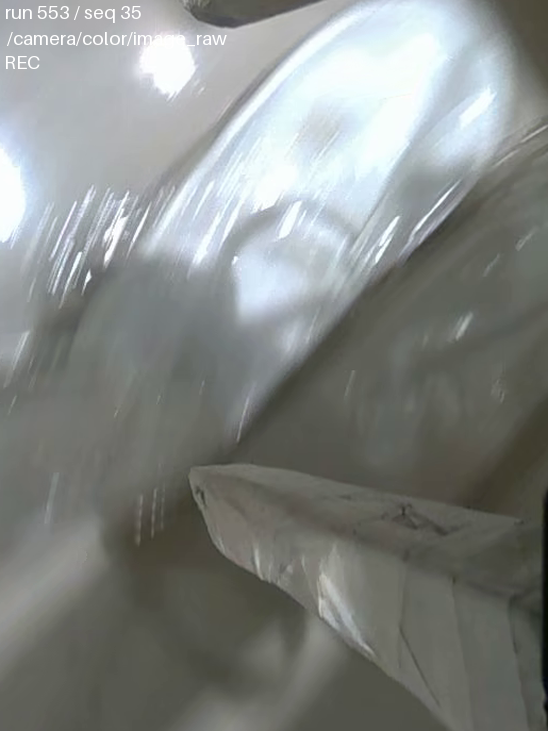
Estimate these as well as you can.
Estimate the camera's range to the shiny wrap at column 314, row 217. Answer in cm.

about 30.1 centimeters

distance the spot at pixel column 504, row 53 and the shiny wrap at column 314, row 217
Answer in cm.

about 13.2 centimeters

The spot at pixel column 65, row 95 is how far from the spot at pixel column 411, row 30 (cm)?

about 16.2 centimeters

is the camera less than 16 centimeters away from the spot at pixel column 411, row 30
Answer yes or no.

no

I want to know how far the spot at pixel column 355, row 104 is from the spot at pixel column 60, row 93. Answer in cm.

about 13.2 centimeters

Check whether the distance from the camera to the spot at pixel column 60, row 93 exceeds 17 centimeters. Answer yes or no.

yes

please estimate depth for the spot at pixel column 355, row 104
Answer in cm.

about 30.2 centimeters

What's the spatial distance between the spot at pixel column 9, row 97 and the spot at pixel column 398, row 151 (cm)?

about 17.5 centimeters

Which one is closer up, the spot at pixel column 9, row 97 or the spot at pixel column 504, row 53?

the spot at pixel column 9, row 97

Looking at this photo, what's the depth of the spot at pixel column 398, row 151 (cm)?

about 31.1 centimeters

